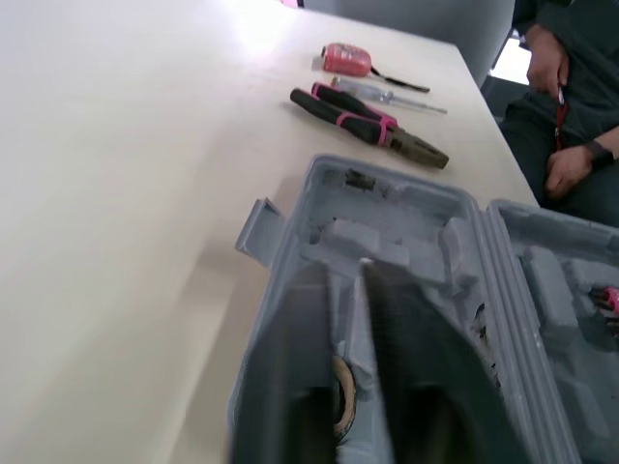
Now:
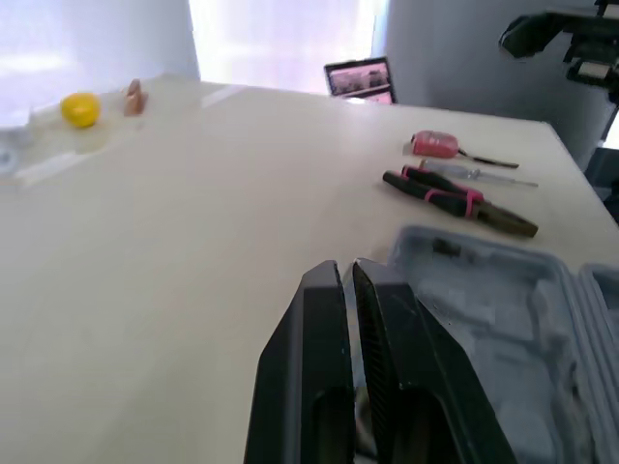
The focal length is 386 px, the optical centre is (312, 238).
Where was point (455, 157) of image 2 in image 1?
[367, 76]
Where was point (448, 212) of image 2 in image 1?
[360, 139]
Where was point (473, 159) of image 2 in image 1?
[385, 80]
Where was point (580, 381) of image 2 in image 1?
[488, 323]
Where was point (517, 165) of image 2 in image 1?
[429, 89]
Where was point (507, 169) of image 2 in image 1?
[418, 93]
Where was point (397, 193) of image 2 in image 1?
[305, 115]
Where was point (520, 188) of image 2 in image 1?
[431, 115]
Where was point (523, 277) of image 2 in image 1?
[435, 214]
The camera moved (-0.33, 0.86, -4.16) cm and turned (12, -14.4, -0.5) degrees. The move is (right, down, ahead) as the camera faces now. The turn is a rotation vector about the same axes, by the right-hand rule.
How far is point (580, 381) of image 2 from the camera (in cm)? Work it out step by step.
Same point in image 1: (488, 323)
Lens distortion: small
Corrected for the turn = (488, 323) rotated by (-12, 14.4, 0.5) degrees = (645, 441)
Shift in x = 645 - 580 = 65 px
Pixels from centre = 645 - 312 = 333 px
Depth = (focal length * move right - pixels from centre * move ahead) / shift = (386 * (-0.33) - 333 * (-4.16)) / 65 = (-127.38 - (-1385.28)) / 65 = 1257.9 / 65 = 19.4 cm
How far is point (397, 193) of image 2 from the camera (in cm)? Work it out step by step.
Same point in image 1: (305, 115)
Lens distortion: small
Corrected for the turn = (305, 115) rotated by (-12, 14.4, 0.5) degrees = (403, 198)
Shift in x = 403 - 397 = 6 px, too small to triangulate
Depth ~ 39.8 cm
